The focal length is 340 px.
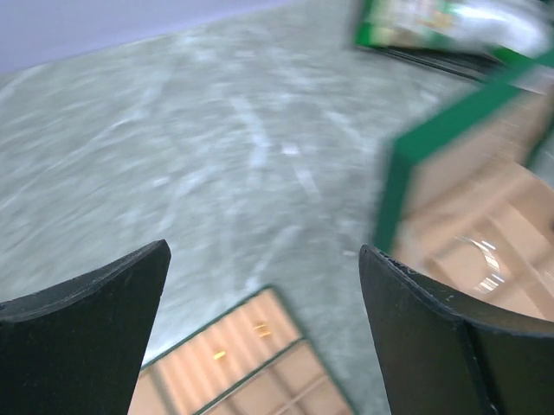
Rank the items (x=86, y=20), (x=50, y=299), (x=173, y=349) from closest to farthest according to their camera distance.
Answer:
(x=50, y=299) → (x=173, y=349) → (x=86, y=20)

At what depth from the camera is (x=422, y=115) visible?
496 mm

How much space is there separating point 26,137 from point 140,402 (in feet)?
1.290

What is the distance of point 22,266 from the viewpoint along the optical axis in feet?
1.312

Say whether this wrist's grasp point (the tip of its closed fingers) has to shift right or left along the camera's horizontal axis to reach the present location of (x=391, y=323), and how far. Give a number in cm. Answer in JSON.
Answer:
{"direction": "right", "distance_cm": 4.2}

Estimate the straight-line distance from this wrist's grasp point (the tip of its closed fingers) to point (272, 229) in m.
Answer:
0.273

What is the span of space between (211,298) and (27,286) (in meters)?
0.217

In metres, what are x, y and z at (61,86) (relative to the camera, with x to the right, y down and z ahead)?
(-0.327, -0.187, 0.510)

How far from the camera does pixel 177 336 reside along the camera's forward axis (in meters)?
0.371

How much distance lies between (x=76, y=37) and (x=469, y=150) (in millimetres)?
576

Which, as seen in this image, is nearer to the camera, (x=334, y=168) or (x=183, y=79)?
(x=334, y=168)

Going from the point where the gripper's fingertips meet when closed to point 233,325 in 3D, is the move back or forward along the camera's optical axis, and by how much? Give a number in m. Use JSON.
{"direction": "forward", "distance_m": 0.208}

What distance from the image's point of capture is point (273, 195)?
44.1 centimetres

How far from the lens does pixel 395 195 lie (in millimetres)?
248

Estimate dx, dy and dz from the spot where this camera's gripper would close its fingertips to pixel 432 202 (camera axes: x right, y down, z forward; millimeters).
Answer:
(158, -24, 179)

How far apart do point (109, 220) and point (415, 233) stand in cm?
36.8

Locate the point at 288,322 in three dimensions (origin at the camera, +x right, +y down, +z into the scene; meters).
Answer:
(0.014, 0.120, 0.358)

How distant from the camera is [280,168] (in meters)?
0.457

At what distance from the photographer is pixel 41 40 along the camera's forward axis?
0.507m

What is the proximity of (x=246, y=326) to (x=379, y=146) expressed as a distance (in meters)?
0.299

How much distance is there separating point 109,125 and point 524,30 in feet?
1.886

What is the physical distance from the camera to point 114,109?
0.494 m

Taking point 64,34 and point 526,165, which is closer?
point 526,165

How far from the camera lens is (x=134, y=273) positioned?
11.4 cm

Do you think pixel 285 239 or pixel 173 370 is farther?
pixel 285 239

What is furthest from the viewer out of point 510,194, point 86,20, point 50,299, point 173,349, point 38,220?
point 86,20

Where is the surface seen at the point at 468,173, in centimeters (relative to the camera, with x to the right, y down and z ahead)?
(19.0, -3.6, 33.2)
